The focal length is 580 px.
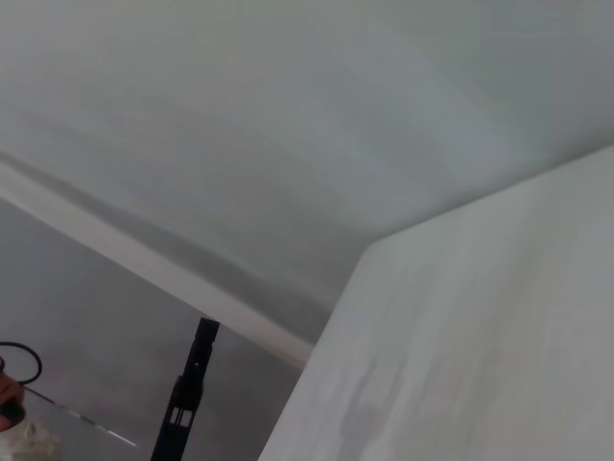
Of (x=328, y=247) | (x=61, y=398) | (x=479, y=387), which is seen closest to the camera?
(x=479, y=387)

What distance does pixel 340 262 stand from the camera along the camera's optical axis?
0.91 meters

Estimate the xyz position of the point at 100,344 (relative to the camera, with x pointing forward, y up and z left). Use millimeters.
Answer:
(1349, -259, 491)

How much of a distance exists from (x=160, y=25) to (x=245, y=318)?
865 mm

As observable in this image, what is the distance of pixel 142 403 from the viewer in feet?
4.45

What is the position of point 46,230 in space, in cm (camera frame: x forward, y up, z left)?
(134.5, 0.4, 61.2)

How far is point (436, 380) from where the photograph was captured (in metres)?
0.48

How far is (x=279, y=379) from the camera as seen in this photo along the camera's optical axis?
1385mm

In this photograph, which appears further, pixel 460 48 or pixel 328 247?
pixel 328 247

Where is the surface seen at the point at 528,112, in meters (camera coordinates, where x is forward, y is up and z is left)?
(0.493, 0.100, -0.181)

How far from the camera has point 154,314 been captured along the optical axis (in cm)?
137.1

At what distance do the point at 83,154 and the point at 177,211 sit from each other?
181 mm

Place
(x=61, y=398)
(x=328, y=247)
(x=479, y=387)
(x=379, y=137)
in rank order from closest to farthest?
(x=479, y=387) → (x=379, y=137) → (x=328, y=247) → (x=61, y=398)

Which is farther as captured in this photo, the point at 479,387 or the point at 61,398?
the point at 61,398

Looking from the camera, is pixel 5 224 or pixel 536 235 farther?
pixel 5 224

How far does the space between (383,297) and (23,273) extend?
98.8 centimetres

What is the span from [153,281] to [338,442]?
90.2 cm

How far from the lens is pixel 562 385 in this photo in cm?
35.9

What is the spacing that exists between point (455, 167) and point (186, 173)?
1.449ft

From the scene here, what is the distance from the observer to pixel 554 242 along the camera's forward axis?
17.66 inches

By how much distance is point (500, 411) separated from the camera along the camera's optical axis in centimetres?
39.4

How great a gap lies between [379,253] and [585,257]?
1.228 ft

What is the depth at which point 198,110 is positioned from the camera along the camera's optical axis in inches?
28.01
